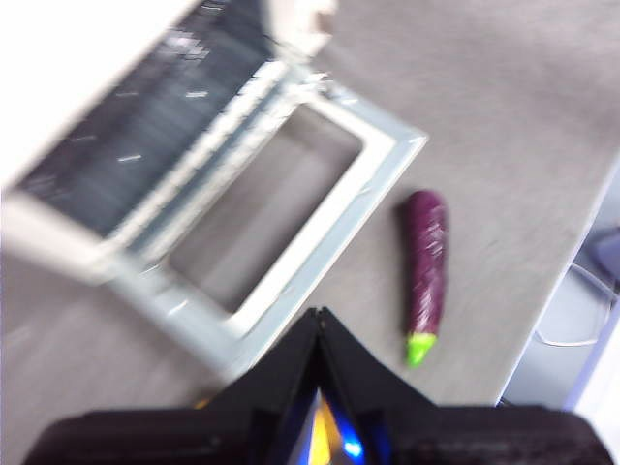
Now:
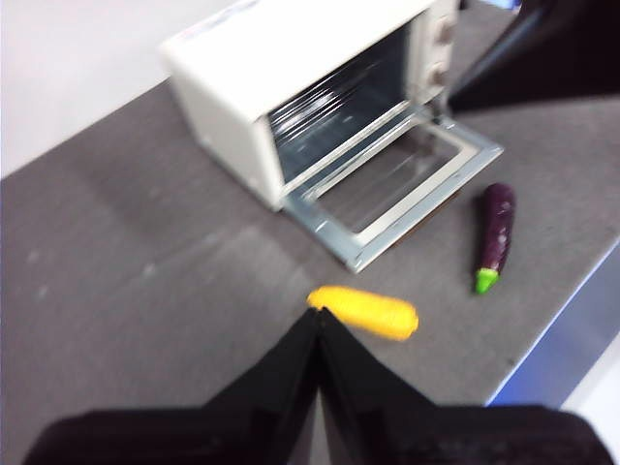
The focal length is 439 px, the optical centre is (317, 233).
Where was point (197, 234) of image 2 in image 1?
out of view
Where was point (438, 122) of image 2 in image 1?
[330, 95]
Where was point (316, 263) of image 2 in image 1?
[182, 353]
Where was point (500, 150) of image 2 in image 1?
[422, 140]
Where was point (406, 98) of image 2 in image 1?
[280, 56]
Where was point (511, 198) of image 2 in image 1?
[441, 214]
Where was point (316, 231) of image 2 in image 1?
[169, 318]
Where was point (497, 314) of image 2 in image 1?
[438, 389]
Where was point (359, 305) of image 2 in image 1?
hidden
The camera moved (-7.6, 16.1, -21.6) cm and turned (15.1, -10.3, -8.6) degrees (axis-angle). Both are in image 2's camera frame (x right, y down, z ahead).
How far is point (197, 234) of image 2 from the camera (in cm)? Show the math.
Match in image 1: out of view, so can't triangulate
Depth by eye ~ 64.8 cm
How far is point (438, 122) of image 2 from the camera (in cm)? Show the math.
Match in image 1: (330, 95)
Lens distortion: small
Without the rotation = (330, 95) rotated by (-15.1, 10.3, 8.6) degrees = (420, 222)
Disparity in y = 222 - 122 = 100 px
Pixels from centre = 222 - 233 = -11 px
Depth = (focal length * move down - pixels from centre * move ahead) / disparity = (439 * 16.1 - (-11) * (-21.6)) / 100 = (7067.9 - 237.6) / 100 = 6830.3 / 100 = 68.3 cm
